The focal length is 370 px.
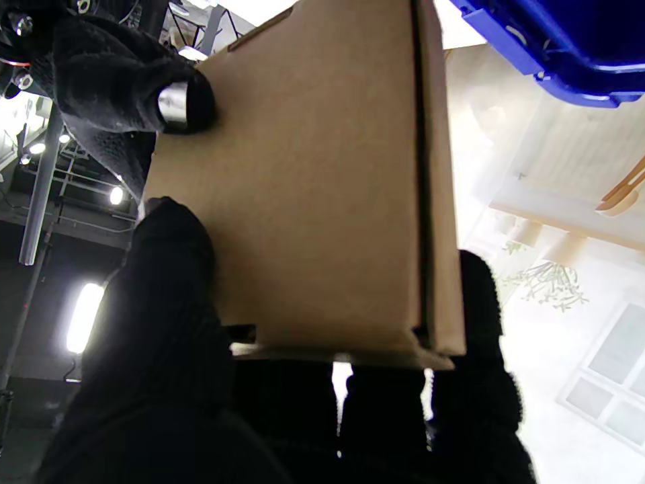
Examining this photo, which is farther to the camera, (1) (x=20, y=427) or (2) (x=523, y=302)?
(1) (x=20, y=427)

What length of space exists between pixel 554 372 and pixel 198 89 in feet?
1.802

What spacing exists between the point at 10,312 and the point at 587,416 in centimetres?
433.2

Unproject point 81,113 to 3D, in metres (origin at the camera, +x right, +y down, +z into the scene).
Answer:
(-0.092, -0.049, 0.136)

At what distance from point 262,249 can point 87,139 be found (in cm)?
12.7

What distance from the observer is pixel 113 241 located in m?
4.365

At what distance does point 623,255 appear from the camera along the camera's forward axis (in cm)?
50.2

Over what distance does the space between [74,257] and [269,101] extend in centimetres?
477.5

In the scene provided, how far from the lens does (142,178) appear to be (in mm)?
178

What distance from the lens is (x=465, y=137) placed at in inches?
26.13

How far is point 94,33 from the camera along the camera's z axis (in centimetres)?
15.7

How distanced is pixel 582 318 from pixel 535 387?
0.108m

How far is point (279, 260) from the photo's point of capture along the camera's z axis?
89mm

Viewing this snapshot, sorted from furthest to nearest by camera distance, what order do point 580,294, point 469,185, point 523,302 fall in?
point 469,185
point 523,302
point 580,294

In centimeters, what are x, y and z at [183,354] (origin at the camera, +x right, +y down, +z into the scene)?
(-2.4, 1.9, 6.0)

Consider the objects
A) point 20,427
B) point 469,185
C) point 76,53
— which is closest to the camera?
point 76,53

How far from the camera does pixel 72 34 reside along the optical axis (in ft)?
0.504

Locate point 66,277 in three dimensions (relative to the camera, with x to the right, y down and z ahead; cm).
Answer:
(-276.6, 38.5, 373.4)

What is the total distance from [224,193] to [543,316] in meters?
0.546

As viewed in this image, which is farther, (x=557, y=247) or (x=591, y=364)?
(x=557, y=247)

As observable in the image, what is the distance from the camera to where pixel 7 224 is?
3855 mm

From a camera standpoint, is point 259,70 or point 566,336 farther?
point 566,336

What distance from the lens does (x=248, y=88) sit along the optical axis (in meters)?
0.122
